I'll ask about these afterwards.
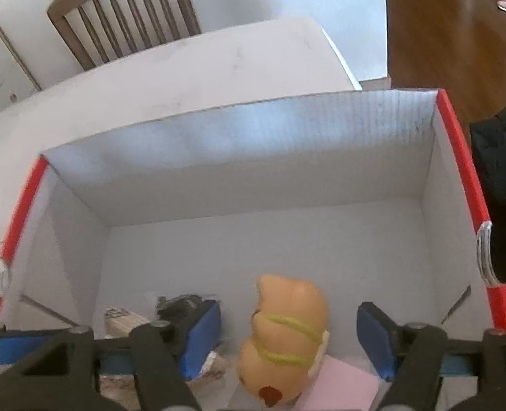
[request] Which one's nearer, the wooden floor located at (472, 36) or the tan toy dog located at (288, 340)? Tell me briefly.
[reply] The tan toy dog is nearer.
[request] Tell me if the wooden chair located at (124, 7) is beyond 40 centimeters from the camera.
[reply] Yes.
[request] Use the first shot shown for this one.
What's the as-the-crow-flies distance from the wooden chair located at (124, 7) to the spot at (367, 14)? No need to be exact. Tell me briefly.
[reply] Roughly 81 centimeters.
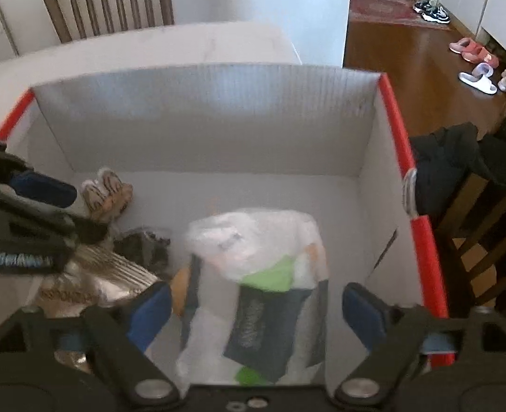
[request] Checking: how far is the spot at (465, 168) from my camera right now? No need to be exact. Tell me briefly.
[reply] I'd estimate 50 centimeters.
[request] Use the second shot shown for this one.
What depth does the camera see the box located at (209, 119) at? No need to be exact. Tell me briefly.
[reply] The depth is 26 centimeters.
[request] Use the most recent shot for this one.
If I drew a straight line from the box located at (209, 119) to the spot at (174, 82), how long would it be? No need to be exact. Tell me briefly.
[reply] I'd say 4 centimeters.
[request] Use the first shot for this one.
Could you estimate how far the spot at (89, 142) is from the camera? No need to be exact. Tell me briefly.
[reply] Roughly 24 centimeters from the viewpoint.
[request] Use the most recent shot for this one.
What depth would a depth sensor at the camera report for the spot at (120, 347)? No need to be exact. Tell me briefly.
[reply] Depth: 7 centimeters.
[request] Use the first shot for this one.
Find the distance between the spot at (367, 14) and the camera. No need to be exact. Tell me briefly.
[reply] About 111 centimeters from the camera.
